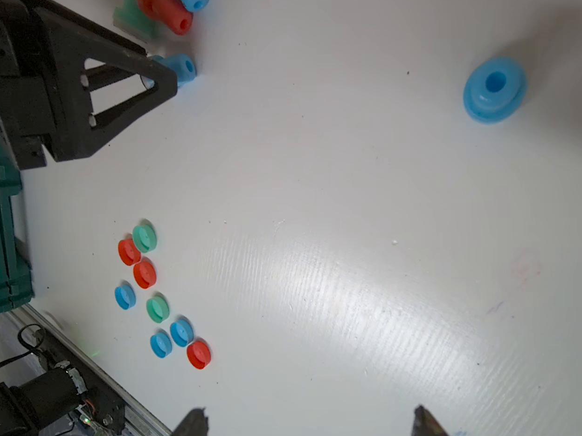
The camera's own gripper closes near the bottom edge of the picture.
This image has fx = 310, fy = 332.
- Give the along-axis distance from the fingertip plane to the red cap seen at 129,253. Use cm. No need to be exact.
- 22 cm
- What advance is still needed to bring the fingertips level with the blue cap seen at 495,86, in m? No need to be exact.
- 0.09 m
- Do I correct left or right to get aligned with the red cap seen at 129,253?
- left
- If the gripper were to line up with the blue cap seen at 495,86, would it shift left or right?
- right
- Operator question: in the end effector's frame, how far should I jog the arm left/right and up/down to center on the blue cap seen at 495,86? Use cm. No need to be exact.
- right: 8 cm, then up: 9 cm
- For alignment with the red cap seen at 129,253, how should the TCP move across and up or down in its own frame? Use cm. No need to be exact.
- left: 19 cm, then down: 6 cm
